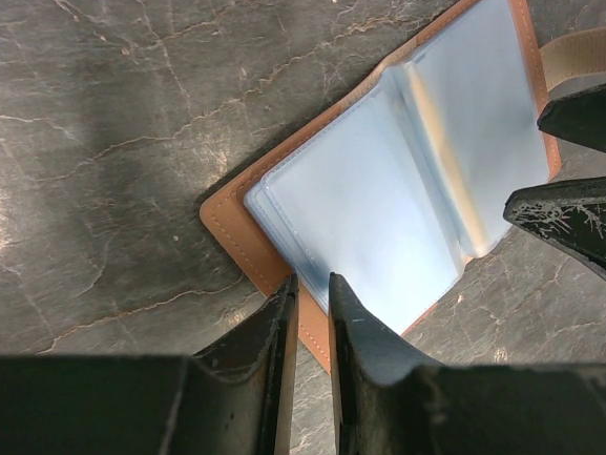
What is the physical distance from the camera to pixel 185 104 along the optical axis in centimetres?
12.2

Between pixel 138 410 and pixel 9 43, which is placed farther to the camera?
pixel 9 43

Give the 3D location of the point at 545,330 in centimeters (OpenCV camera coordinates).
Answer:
(15.6, 6.6, 25.6)

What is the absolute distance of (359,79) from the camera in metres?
0.146

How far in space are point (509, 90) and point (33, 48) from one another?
0.172 m

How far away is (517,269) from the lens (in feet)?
0.731

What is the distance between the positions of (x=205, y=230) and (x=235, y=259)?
14 millimetres

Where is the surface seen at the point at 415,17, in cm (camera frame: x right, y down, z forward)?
(4.1, -7.7, 15.0)

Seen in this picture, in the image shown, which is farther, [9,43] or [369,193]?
[369,193]

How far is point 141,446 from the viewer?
2.9 centimetres

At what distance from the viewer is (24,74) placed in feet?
0.338

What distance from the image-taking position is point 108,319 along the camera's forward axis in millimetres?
128

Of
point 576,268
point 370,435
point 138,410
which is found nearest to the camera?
point 138,410

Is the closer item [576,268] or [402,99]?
[402,99]

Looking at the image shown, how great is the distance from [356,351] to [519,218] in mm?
95

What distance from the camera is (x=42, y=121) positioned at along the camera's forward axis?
107mm

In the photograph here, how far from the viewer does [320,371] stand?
174 mm

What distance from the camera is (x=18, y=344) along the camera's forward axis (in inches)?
4.64

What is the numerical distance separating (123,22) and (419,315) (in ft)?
0.506

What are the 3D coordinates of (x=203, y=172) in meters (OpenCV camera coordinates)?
(-0.031, -0.017, 0.129)

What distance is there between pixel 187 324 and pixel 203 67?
8.2 centimetres

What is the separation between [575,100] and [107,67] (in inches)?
6.75

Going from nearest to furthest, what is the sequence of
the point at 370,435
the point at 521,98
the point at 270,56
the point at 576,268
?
the point at 370,435, the point at 270,56, the point at 521,98, the point at 576,268
